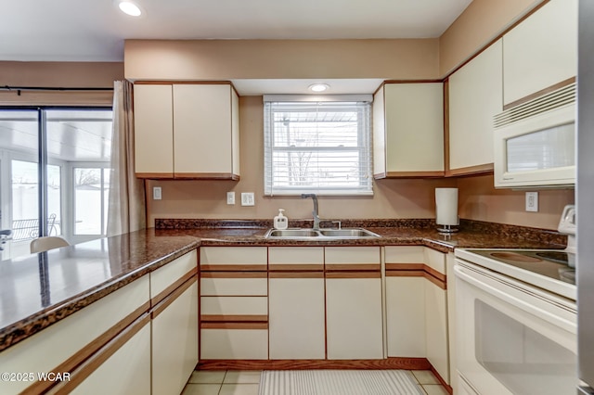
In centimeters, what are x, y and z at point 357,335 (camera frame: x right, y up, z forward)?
(40, -91, 176)

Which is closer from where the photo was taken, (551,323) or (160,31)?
(551,323)

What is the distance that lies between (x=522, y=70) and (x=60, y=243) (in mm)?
2819

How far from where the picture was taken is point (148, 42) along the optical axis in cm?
200

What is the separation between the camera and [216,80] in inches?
80.8

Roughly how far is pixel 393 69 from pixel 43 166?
3127mm

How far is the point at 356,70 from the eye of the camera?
2.03m

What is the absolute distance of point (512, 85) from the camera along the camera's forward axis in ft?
4.68

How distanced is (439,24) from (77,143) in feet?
11.5

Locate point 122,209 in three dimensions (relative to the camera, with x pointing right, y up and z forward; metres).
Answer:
(-1.39, -0.09, 2.12)

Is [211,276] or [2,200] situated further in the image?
[2,200]

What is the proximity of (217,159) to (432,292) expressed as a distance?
69.3 inches

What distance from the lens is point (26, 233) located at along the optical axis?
2.44 m

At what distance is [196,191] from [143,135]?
0.61 meters

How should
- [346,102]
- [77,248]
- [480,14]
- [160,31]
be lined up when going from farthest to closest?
1. [346,102]
2. [160,31]
3. [480,14]
4. [77,248]

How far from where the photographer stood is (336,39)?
203 cm

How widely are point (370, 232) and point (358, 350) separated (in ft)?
2.75

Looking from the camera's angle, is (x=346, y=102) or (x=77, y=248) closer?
(x=77, y=248)

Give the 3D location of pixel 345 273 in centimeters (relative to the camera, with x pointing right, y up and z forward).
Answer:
(32, -50, 177)

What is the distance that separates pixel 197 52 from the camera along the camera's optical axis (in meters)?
2.03

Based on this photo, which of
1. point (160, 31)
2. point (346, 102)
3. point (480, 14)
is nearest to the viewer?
point (480, 14)

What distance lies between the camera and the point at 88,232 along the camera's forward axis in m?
2.92

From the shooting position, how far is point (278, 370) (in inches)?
69.7
